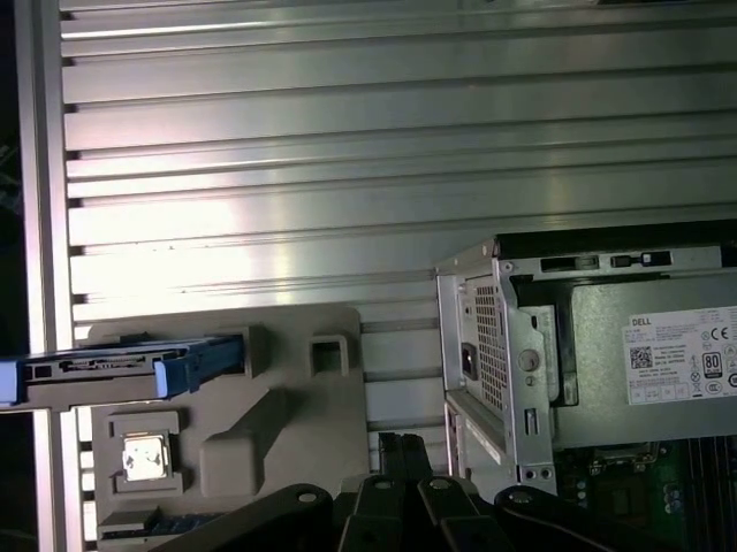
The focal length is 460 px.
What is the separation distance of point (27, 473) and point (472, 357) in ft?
4.682

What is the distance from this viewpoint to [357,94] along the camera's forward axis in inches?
14.95

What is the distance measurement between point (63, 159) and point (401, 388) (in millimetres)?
336

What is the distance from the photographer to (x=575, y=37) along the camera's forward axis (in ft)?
1.260

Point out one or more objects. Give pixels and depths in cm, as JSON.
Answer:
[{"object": "disk", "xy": [127, 368], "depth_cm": 21.5}, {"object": "grey holder", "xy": [288, 427], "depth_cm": 36.3}, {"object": "tabletop", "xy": [346, 139], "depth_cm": 37.8}]

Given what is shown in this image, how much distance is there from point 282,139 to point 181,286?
147 millimetres

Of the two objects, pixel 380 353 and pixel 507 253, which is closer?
pixel 507 253

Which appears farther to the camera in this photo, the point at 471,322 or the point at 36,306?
the point at 36,306

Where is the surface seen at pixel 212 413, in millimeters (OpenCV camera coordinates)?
(-124, 105, 360)

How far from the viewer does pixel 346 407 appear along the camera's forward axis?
0.366 m

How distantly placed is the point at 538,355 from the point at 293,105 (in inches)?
11.36

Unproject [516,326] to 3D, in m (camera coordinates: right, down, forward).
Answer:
(0.065, 0.019, 0.200)

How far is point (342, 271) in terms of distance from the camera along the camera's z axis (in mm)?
374

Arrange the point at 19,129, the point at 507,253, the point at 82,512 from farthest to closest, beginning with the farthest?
the point at 19,129 → the point at 82,512 → the point at 507,253

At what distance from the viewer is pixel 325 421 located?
1.196 feet

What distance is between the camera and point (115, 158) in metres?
0.374

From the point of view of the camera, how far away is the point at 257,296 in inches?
14.66

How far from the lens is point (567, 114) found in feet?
1.253
